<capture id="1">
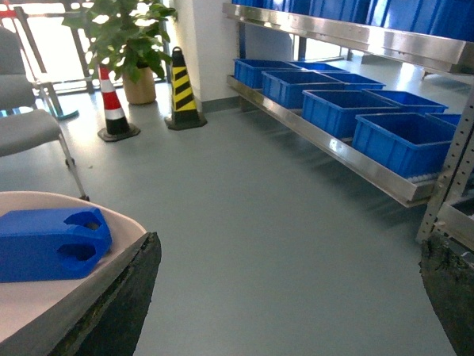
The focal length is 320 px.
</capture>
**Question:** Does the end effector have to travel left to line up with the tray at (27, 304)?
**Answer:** yep

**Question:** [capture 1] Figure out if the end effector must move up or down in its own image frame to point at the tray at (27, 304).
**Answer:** down

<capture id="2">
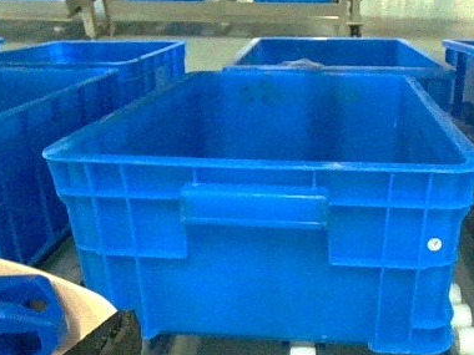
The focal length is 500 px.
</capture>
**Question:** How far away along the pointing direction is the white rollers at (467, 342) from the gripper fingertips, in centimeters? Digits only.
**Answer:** 24.1

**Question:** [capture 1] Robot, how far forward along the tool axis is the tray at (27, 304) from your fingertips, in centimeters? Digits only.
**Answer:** 7.5

